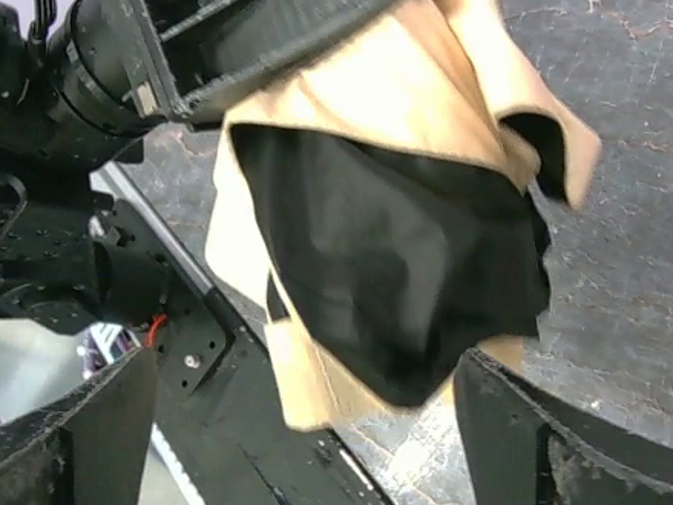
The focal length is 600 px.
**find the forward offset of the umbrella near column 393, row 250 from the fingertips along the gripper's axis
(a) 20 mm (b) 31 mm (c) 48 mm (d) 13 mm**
b

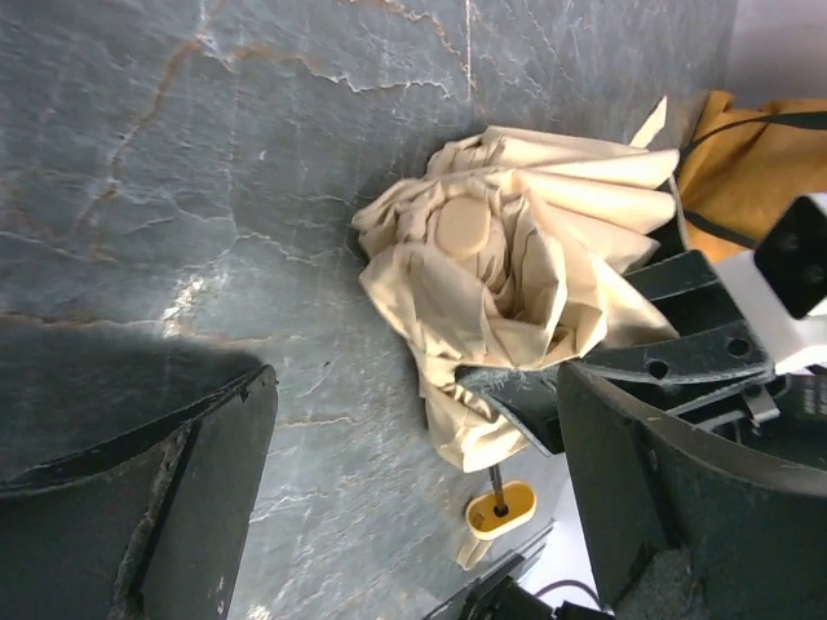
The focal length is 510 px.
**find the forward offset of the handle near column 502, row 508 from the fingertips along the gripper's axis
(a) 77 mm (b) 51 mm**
b

